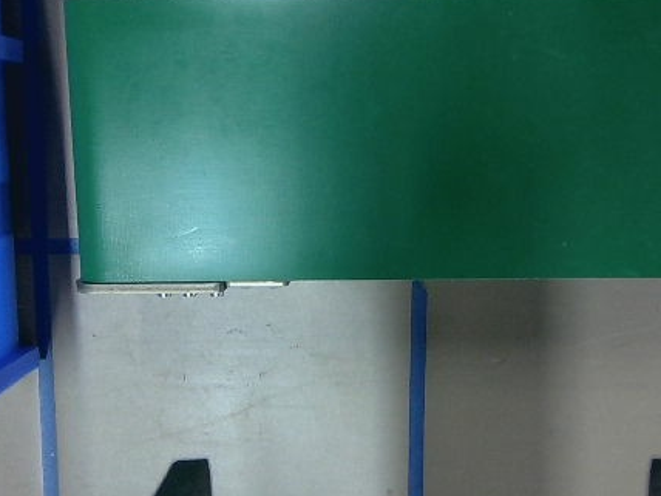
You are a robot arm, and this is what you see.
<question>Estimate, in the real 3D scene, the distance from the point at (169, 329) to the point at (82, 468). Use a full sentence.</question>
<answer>The point at (82, 468) lies at a distance from the point at (169, 329) of about 11.2 centimetres.</answer>
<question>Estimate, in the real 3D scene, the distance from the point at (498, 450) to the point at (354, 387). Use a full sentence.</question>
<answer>The point at (354, 387) lies at a distance from the point at (498, 450) of about 10.4 centimetres.</answer>
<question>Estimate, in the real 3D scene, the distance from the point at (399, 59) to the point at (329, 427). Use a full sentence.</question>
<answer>The point at (329, 427) lies at a distance from the point at (399, 59) of about 24.3 centimetres.</answer>
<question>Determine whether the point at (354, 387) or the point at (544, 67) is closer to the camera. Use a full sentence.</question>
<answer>Depth-wise, of the point at (354, 387) and the point at (544, 67), the nearer is the point at (544, 67).</answer>
